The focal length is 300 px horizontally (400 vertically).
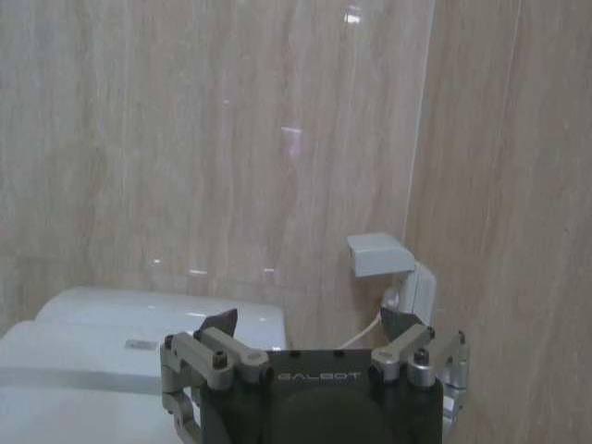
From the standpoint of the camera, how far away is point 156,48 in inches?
24.20

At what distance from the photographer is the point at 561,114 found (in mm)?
346

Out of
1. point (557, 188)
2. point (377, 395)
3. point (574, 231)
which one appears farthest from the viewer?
point (557, 188)

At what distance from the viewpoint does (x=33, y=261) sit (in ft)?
2.117

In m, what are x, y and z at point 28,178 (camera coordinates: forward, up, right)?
(0.628, 0.073, -0.567)

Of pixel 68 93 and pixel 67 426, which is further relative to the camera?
pixel 68 93

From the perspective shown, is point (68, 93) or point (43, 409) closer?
point (43, 409)

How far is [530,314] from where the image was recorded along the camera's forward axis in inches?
14.23

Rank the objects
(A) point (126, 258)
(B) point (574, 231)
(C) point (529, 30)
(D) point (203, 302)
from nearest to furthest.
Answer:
(B) point (574, 231) → (C) point (529, 30) → (D) point (203, 302) → (A) point (126, 258)

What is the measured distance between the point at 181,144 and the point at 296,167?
9.74 inches

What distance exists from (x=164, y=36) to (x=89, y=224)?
1.115 feet

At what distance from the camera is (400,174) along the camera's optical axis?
2.234 ft

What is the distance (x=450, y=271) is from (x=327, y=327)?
29.5 centimetres

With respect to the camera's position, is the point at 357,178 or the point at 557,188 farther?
the point at 357,178

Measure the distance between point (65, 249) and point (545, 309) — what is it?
0.848 meters

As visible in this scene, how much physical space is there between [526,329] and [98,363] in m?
0.548

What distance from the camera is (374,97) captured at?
0.657 m

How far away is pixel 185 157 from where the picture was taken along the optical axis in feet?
2.110

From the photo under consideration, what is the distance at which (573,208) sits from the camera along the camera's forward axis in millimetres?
321

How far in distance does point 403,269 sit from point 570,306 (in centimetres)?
26.0

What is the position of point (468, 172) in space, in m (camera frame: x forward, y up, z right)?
(0.496, 0.066, 0.283)

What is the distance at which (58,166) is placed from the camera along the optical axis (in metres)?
0.628

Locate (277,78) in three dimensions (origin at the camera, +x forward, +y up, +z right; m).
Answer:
(0.637, 0.234, -0.045)
